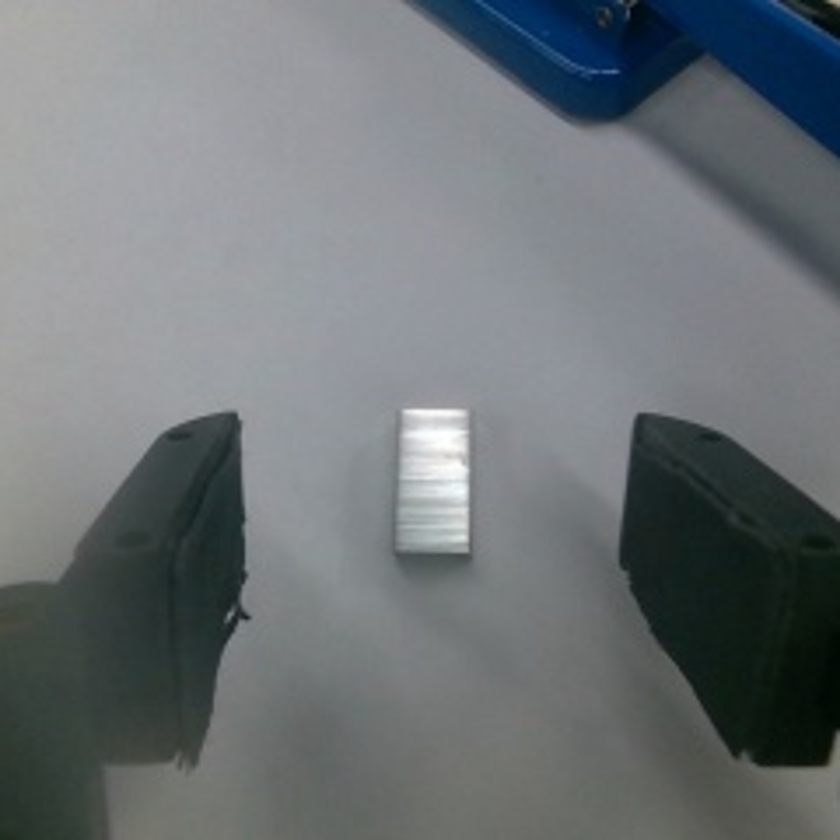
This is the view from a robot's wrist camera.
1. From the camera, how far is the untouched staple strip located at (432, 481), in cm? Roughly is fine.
Approximately 13 centimetres
